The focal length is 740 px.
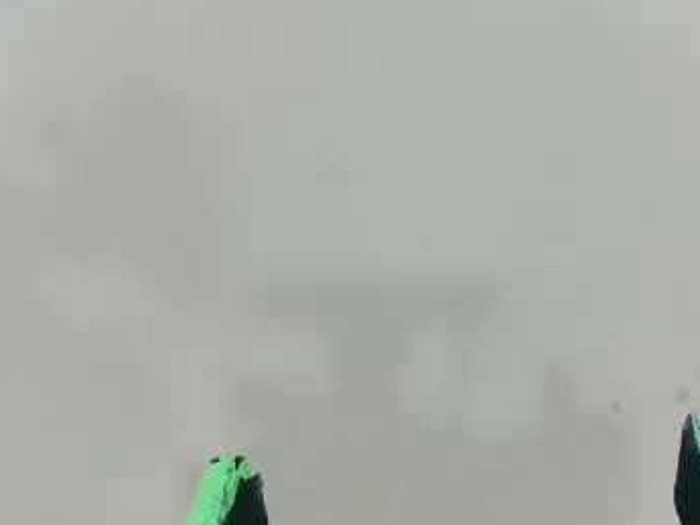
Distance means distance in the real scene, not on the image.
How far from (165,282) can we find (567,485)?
0.574 ft

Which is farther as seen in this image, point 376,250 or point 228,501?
point 376,250

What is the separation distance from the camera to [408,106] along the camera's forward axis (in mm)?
288

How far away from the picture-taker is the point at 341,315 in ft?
0.90

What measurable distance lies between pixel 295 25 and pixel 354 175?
0.223 ft

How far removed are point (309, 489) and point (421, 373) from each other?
0.06m

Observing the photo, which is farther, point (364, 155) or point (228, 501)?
point (364, 155)

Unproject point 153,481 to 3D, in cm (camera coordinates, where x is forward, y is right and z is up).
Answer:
(26.2, -7.5, -8.2)

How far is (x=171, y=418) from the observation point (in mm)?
266

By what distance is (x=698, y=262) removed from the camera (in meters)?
0.29

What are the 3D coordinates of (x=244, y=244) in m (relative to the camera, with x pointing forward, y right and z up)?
(0.276, -0.040, 0.007)

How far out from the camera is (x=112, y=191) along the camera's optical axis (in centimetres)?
27.5

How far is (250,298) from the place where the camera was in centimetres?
27.3

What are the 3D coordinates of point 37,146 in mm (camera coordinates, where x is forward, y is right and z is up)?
(275, -126, 46)

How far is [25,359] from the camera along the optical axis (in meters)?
0.26

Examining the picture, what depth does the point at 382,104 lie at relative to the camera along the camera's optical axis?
11.29 inches

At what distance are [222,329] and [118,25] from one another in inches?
5.22

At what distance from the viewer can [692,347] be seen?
28.3 cm

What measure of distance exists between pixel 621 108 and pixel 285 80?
0.14m

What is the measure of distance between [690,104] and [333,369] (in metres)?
0.19

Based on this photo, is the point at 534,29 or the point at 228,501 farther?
the point at 534,29
